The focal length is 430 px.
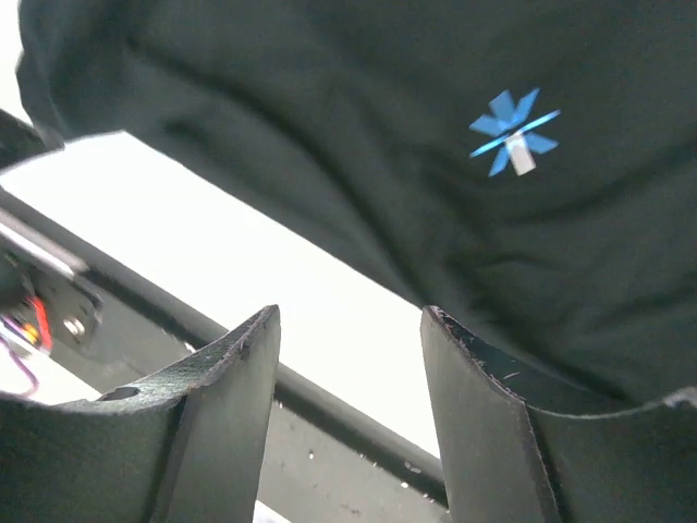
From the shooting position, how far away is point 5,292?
1.365ft

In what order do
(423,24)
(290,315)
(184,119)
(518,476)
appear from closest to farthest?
1. (518,476)
2. (423,24)
3. (184,119)
4. (290,315)

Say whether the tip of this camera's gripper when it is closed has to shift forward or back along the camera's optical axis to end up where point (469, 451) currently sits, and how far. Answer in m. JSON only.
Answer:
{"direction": "back", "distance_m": 0.059}

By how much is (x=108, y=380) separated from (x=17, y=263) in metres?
0.153

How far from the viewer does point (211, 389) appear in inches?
3.10

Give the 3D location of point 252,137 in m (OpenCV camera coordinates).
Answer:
(-0.079, -0.099, 0.333)

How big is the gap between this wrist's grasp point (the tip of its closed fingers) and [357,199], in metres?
0.180

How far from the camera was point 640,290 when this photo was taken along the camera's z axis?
0.282m

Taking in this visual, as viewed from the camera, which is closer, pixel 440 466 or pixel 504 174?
pixel 504 174

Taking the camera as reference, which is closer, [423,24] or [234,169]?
[423,24]

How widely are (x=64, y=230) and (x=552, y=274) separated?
18.01 inches

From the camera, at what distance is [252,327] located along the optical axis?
0.118 meters

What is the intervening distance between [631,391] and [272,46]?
0.359 metres

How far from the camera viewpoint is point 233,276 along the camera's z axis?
385 millimetres

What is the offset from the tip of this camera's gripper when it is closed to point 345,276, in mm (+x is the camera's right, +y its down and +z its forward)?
(-5, -7, 203)

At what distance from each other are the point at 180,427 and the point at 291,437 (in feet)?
1.234

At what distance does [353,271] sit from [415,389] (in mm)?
114

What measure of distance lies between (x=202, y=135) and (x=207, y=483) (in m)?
0.307

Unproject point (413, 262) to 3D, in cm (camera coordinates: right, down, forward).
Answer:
(4.5, -0.2, 32.4)

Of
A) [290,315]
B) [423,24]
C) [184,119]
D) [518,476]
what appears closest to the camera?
[518,476]

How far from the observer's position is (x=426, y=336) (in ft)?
0.451

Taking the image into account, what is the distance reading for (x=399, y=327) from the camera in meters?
0.351

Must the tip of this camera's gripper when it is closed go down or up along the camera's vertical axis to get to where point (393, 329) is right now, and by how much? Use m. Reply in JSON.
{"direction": "down", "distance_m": 0.037}

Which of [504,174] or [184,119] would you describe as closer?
[504,174]

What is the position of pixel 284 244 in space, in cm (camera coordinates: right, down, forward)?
(-5.8, -1.7, 36.1)

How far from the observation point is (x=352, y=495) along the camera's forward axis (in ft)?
1.338

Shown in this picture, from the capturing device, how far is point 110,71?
1.161ft
